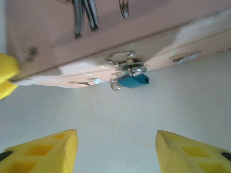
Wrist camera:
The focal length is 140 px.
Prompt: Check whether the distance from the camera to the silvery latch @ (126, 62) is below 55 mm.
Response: No

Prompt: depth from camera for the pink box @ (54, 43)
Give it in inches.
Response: 4.5

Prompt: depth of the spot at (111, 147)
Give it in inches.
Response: 6.9

